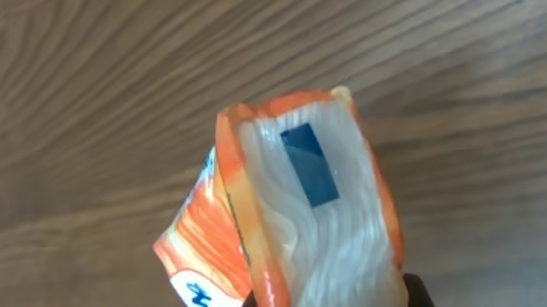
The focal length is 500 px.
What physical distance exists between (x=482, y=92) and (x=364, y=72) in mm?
49

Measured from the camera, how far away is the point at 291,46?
22.6 cm

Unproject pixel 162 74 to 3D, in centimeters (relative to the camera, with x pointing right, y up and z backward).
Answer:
(-5.8, 4.2, -26.5)

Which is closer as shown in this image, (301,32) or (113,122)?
(301,32)

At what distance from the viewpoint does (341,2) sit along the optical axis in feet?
0.689

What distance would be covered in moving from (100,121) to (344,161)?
0.241 meters

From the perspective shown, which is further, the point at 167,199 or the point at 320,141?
the point at 167,199

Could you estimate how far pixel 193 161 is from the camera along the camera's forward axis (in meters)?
0.266

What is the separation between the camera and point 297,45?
224 millimetres

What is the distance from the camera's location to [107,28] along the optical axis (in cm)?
27.8

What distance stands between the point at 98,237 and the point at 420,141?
0.208 metres

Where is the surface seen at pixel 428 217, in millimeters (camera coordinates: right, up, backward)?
(67, -27, -210)

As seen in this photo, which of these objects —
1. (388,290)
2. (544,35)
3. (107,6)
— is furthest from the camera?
(107,6)

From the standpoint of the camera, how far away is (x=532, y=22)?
0.176m

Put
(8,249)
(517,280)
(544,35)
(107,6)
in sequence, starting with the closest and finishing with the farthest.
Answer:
1. (544,35)
2. (517,280)
3. (107,6)
4. (8,249)

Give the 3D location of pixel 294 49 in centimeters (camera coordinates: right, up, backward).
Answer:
(1.0, 4.8, -22.5)

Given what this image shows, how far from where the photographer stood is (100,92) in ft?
0.951

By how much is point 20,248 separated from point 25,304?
1.66 inches

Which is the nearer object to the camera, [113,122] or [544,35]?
[544,35]

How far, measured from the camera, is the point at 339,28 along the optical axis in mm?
213

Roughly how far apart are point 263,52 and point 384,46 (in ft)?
0.192

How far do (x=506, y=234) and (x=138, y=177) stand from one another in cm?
19.4

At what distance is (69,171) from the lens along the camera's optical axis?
31.4 centimetres
